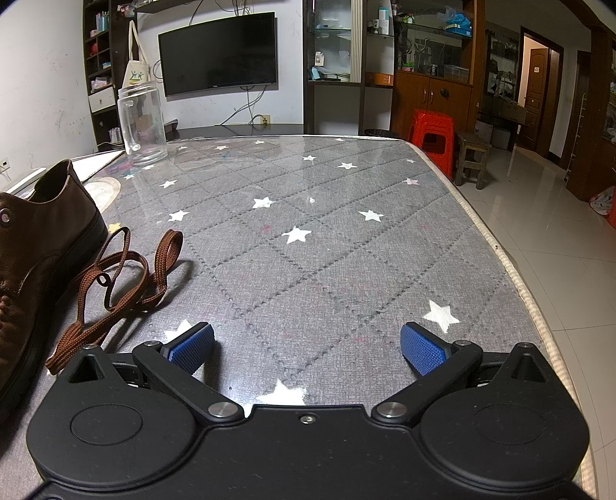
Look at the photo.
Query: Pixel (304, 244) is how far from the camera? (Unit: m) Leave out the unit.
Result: 0.221
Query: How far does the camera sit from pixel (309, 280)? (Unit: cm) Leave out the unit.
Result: 18.8
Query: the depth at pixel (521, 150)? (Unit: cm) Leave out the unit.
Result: 332.3
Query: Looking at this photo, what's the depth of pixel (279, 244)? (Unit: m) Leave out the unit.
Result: 0.221
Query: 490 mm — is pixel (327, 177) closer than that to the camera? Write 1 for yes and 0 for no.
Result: 1
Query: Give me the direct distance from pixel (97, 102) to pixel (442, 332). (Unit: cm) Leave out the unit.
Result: 287.4
